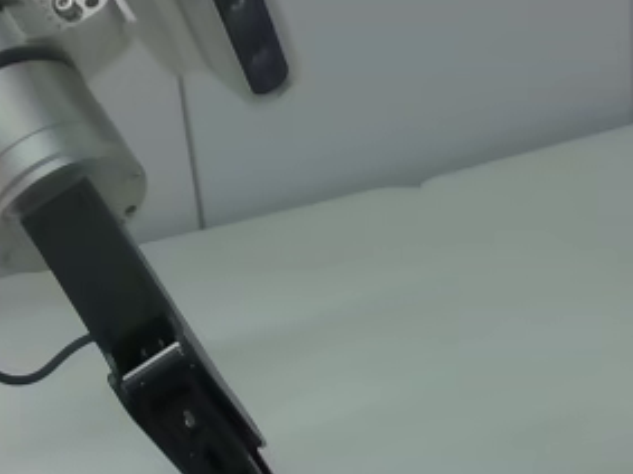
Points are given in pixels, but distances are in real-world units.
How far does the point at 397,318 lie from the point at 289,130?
0.976ft

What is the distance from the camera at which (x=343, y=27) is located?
39.24 inches

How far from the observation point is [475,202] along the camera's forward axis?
3.077 feet

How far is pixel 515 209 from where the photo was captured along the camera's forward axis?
0.913m

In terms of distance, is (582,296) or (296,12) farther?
(296,12)

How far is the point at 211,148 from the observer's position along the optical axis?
974 millimetres

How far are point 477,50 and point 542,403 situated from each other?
49.8 cm

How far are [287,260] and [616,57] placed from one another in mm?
385

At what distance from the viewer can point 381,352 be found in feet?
2.254

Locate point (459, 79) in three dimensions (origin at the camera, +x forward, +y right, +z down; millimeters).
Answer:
(1047, 109, -119)

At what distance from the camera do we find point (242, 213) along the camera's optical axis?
994mm

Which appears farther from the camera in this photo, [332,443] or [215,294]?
[215,294]

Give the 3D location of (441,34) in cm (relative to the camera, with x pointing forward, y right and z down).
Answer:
(103.2, 9.4, -15.1)

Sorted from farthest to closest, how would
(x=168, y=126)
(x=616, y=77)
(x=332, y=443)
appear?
(x=616, y=77) > (x=168, y=126) > (x=332, y=443)

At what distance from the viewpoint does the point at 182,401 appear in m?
0.418

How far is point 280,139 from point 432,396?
407mm

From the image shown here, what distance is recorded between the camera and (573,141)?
107.7cm

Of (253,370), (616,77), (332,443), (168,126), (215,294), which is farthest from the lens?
(616,77)

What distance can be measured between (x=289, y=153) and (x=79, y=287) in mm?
575

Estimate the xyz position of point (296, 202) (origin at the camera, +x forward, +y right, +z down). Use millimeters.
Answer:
(1011, -15, -26)

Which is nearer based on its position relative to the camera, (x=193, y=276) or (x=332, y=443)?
(x=332, y=443)

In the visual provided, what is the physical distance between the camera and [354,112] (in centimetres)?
101.6

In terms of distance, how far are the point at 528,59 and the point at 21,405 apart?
1.802ft
